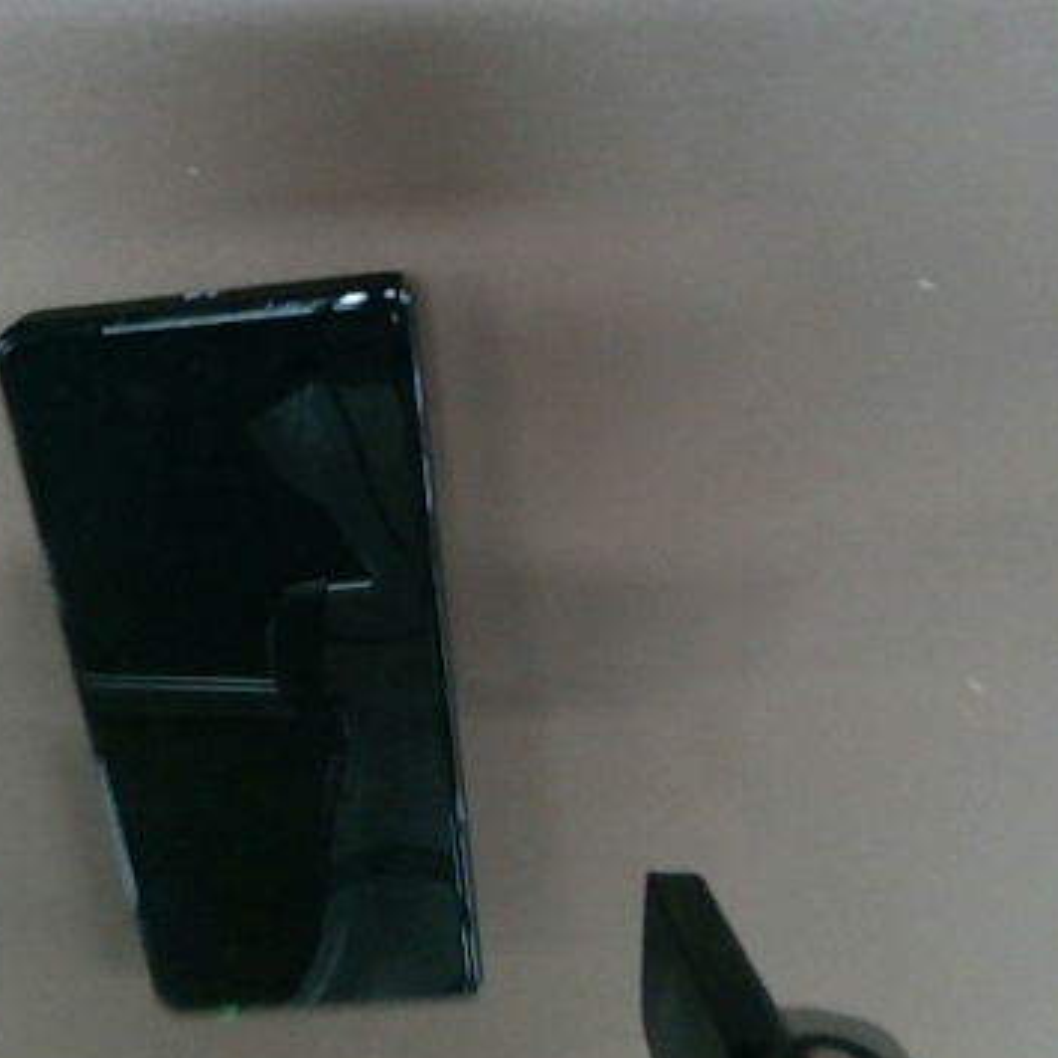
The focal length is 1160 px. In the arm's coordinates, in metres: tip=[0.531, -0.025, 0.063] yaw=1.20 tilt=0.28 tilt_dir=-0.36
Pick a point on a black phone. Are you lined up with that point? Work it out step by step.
Black phone: at (222, 442)
Going straight down, the gripper lands at: (329, 673)
Offset right in the image ≈ -0.016 m
Offset up in the image ≈ 0.047 m
Image right, in the arm's axes = (cos(yaw), sin(yaw)) = (cos(1.20), sin(1.20)) = (0.362, 0.932)
Image up, in the arm's axes = (-sin(yaw), cos(yaw)) = (-0.932, 0.362)
Move = offset right × image right + offset up × image up = -0.016 × (0.362, 0.932) + 0.047 × (-0.932, 0.362) = (-0.050, 0.002) m
Target = tip + move = (0.531, -0.025) + (-0.050, 0.002) = (0.481, -0.023) m
Length of the move = √((-0.050)² + 0.002²) = 0.050 m
Lined up (within 0.02 m)? 0.050 ≥ 0.02, so no
